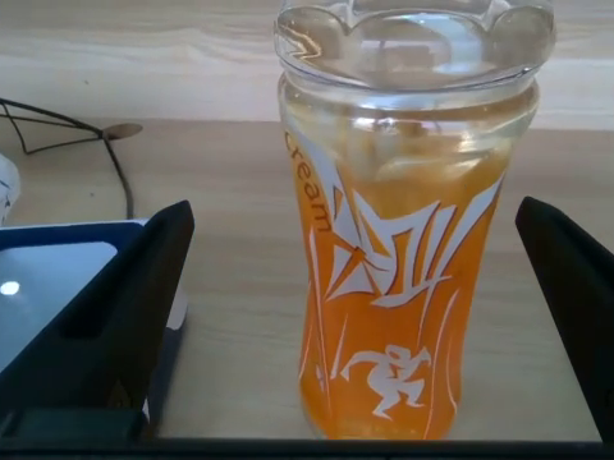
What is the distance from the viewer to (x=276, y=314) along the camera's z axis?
246 mm

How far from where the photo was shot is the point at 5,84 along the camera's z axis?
498mm

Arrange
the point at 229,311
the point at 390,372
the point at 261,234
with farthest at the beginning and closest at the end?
1. the point at 261,234
2. the point at 229,311
3. the point at 390,372

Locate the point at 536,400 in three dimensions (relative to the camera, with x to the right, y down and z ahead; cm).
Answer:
(10.8, 8.1, 19.3)

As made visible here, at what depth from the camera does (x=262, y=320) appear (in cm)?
24.4

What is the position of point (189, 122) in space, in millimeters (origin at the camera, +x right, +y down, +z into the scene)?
(-131, -121, 481)

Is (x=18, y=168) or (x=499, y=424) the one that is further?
(x=18, y=168)

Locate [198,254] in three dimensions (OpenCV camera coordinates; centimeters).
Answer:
(-7.5, 1.8, 30.1)

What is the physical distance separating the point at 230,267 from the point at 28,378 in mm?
217

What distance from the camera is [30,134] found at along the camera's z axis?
48.2cm

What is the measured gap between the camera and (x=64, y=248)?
0.655ft

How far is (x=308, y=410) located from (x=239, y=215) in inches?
7.68

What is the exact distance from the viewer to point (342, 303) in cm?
12.1

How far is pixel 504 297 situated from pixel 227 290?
17.0 cm

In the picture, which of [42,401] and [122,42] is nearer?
[42,401]

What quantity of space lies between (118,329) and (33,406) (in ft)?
0.06

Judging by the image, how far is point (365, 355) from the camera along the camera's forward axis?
0.13 meters

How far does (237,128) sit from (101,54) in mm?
157

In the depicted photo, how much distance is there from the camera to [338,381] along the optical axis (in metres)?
0.14

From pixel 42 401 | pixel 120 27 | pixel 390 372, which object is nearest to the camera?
pixel 42 401

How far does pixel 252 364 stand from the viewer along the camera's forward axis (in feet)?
0.72

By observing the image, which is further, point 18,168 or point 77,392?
point 18,168

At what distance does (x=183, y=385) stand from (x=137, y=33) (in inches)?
14.51
